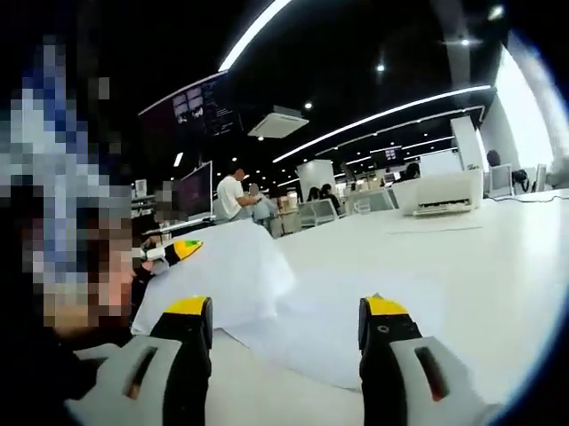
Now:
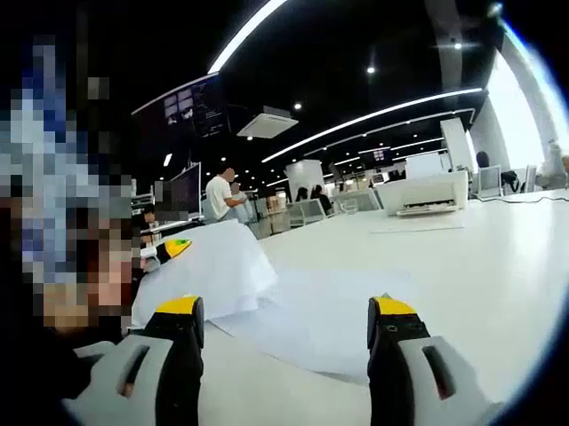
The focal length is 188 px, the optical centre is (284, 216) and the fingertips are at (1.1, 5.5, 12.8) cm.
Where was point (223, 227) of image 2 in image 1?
[236, 227]
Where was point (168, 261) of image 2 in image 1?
[177, 263]
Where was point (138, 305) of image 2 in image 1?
[144, 309]
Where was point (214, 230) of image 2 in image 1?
[227, 230]
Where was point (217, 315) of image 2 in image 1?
[231, 323]
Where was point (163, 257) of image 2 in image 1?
[172, 259]
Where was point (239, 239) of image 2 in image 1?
[254, 239]
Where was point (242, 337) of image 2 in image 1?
[257, 348]
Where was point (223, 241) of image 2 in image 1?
[236, 241]
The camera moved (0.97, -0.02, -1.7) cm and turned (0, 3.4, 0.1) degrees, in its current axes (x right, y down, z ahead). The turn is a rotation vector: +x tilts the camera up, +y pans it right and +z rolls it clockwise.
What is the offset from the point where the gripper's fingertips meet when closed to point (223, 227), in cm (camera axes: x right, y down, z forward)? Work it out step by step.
In image 1: (236, 227)
Lens distortion: small
Corrected for the turn = (236, 227) rotated by (0, -3.4, -0.1) degrees = (224, 227)
Disparity in x = 224 - 223 = 1 px, too small to triangulate
Depth ≈ 34.1 cm
Right of the camera ≈ -11.6 cm
Down from the camera ≈ 2.2 cm
From the fingertips = (right, down, depth) - fingertips = (-11.6, 2.2, 34.1) - (1.1, 5.5, 12.8) = (-12.7, -3.3, 21.3) cm
If I closed now, would that point be between the fingertips? no
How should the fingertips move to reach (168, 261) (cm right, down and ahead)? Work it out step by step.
In image 1: (177, 263)
Lens distortion: too large to triangulate
Depth ≈ 26.7 cm
Right of the camera ≈ -19.7 cm
Down from the camera ≈ 7.7 cm
From the fingertips = (right, down, depth) - fingertips = (-19.7, 7.7, 26.7) - (1.1, 5.5, 12.8) = (-20.8, 2.2, 13.9) cm
If I closed now, would that point be between the fingertips? no
